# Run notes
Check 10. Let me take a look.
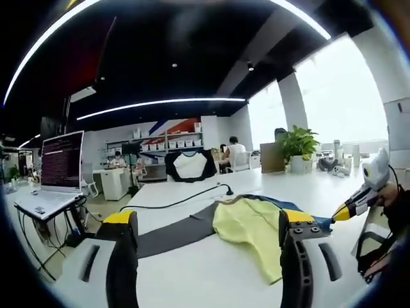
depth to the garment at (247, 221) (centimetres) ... 35.3
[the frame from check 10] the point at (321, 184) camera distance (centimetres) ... 49.8
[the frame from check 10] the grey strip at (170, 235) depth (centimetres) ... 31.8
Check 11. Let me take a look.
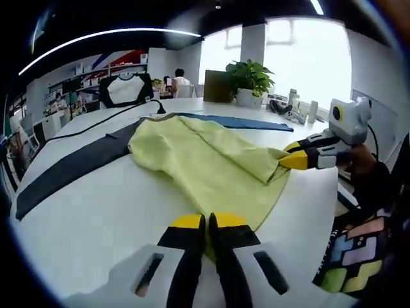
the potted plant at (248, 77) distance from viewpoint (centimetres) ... 78.2
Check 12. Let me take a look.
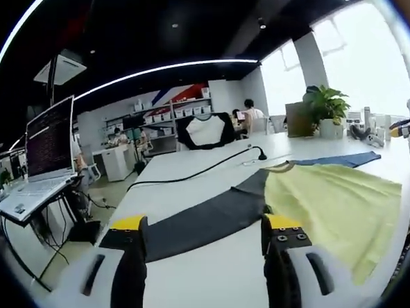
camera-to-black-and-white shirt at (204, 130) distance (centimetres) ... 118.5
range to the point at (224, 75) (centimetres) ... 490.7
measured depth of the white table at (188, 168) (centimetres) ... 63.4
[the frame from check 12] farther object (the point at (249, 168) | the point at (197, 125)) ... point at (197, 125)
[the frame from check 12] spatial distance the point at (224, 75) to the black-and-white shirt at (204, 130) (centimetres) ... 469.9
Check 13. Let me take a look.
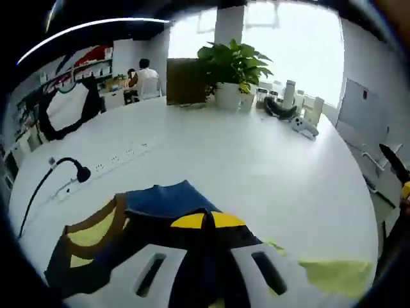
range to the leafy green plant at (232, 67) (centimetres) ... 49.6
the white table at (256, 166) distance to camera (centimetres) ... 25.6
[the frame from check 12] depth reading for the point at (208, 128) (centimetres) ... 119.5
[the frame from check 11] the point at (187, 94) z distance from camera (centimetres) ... 271.2
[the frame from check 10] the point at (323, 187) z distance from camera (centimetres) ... 46.4
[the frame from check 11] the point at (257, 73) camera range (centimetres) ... 75.6
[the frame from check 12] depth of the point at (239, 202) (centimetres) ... 30.3
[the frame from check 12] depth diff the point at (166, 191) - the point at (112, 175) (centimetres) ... -246.6
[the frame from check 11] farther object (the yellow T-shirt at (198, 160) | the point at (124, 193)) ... yellow T-shirt at (198, 160)
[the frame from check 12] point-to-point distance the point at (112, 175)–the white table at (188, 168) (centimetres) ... 310.3
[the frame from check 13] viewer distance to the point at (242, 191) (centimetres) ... 20.0
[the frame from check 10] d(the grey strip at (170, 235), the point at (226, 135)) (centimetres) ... 552.6
